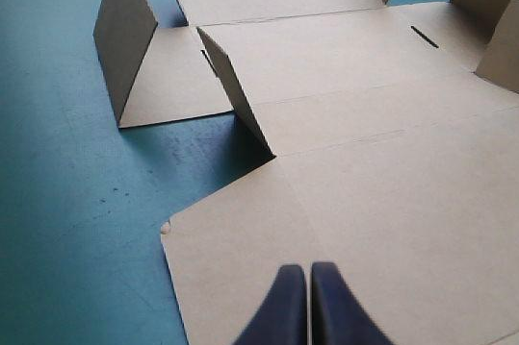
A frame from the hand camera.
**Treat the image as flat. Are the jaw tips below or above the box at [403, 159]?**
The jaw tips appear below the box at [403, 159] in the image.

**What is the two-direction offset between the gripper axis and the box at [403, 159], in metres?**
It's 0.091m to the right and 0.067m down in the gripper's frame.

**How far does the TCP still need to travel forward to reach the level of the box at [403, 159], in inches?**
Around 11.8in forward.

